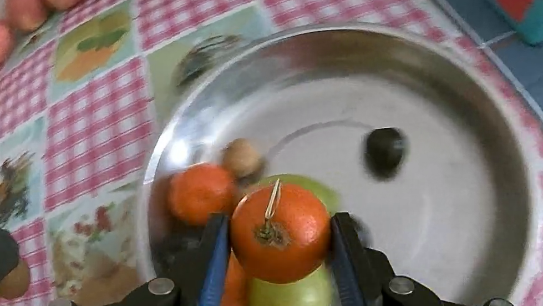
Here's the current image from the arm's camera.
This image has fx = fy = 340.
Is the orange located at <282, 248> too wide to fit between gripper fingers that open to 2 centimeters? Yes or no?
Yes.
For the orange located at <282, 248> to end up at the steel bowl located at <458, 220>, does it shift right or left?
Right.
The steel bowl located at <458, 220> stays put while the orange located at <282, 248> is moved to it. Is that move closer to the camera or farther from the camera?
Farther.
